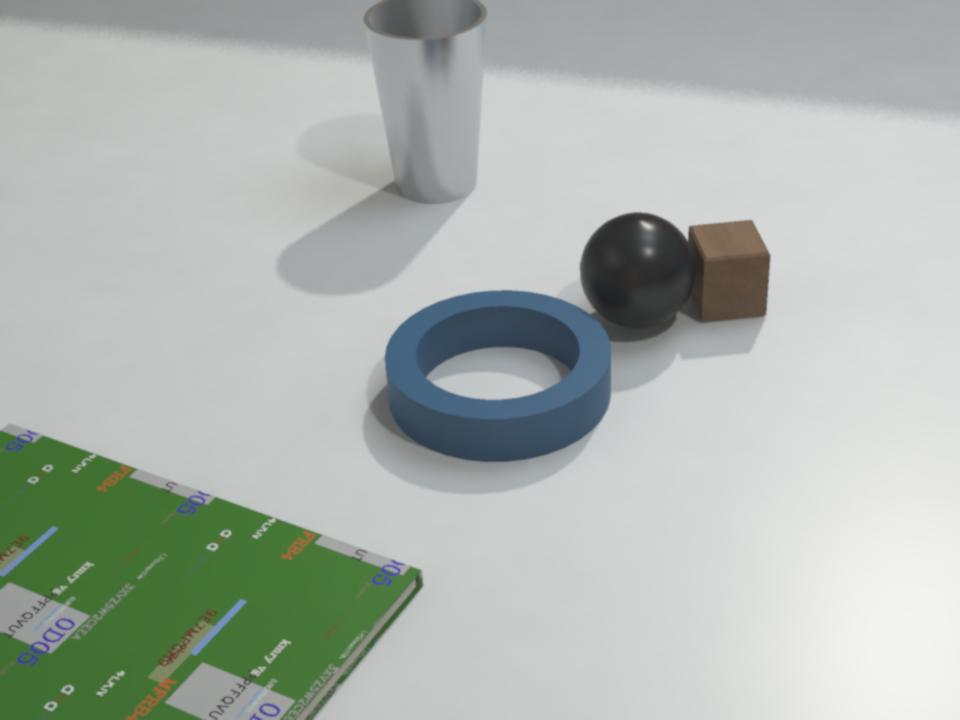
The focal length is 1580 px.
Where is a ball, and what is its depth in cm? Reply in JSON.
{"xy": [637, 270], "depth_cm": 74.8}
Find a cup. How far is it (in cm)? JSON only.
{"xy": [430, 92], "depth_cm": 85.1}
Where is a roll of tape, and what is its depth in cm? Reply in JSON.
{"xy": [498, 419], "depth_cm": 69.0}
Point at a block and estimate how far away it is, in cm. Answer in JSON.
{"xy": [729, 270], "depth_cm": 77.0}
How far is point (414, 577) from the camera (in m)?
0.63
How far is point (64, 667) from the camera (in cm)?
59.7
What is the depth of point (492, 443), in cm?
69.7
